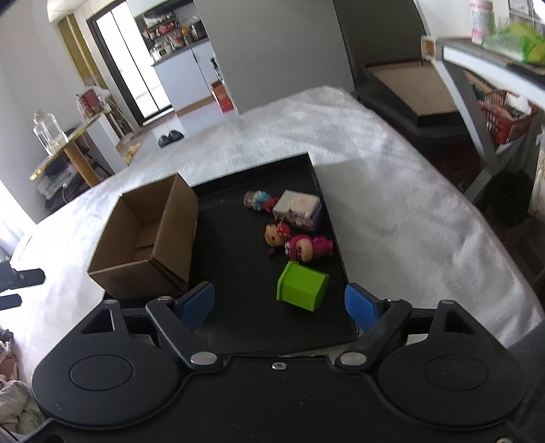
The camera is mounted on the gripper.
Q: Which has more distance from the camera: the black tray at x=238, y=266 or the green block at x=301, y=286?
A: The black tray
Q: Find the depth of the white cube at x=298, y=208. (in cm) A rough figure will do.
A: 37 centimeters
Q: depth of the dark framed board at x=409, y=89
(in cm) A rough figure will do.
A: 58 centimeters
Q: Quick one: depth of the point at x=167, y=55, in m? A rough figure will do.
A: 2.17 meters
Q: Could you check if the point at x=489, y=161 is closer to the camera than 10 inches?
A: No
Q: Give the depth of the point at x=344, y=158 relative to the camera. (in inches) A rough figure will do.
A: 19 inches
